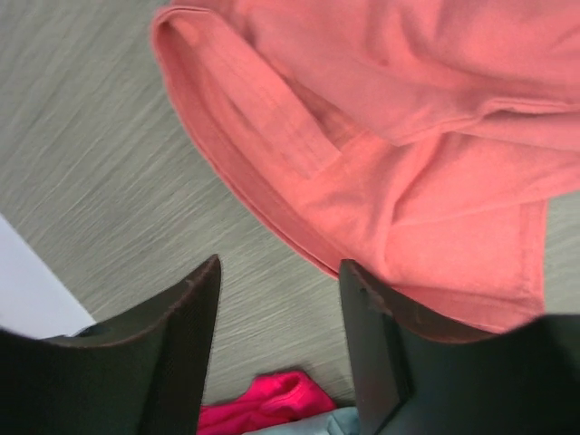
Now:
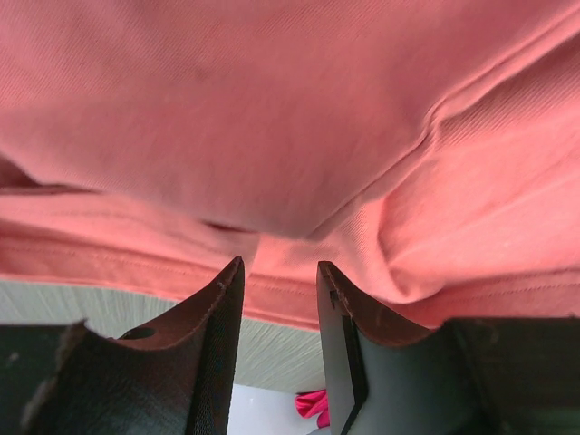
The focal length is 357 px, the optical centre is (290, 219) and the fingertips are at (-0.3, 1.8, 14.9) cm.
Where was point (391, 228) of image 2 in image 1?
[407, 200]
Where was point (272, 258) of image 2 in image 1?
[310, 196]
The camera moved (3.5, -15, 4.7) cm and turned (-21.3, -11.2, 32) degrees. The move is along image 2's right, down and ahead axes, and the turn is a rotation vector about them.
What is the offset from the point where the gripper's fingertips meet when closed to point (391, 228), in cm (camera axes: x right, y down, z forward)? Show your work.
Same point in image 1: (407, 200)
Lens distortion: small
With the camera's turn undone = (407, 200) rotated by (21.3, 11.2, -32) degrees = (433, -43)
Disparity in y = -43 - 228 = -271 px
Pixels from centre = -43 - 219 = -262 px
Depth = (focal length * move down - pixels from centre * move ahead) / disparity = (357 * (-15) - (-262) * 4.7) / (-271) = (-5355 - (-1231.4)) / (-271) = -4123.6 / (-271) = 15.2 cm
Right of the camera = (x - centre x) * depth / focal length = (391 - 290) * 15.2 / 357 = 4.3 cm
Down from the camera = (y - centre y) * depth / focal length = (228 - 219) * 15.2 / 357 = 0.4 cm
Offset = (right, down, depth) - fingertips = (4.3, 0.4, 15.2) - (-0.3, 1.8, 14.9) = (4.6, -1.4, 0.3) cm
Between the fingers? maybe
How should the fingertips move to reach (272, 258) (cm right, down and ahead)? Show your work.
Same point in image 1: (310, 196)
Lens distortion: small
With the camera's turn undone = (310, 196) rotated by (21.3, 11.2, -32) degrees = (327, 28)
Disparity in y = 28 - 258 = -230 px
Pixels from centre = 28 - 219 = -191 px
Depth = (focal length * move down - pixels from centre * move ahead) / disparity = (357 * (-15) - (-191) * 4.7) / (-230) = (-5355 - (-897.7)) / (-230) = -4457.3 / (-230) = 19.4 cm
Right of the camera = (x - centre x) * depth / focal length = (272 - 290) * 19.4 / 357 = -1.0 cm
Down from the camera = (y - centre y) * depth / focal length = (258 - 219) * 19.4 / 357 = 2.1 cm
Offset = (right, down, depth) - fingertips = (-1.0, 2.1, 19.4) - (-0.3, 1.8, 14.9) = (-0.7, 0.3, 4.5) cm
Between the fingers? no
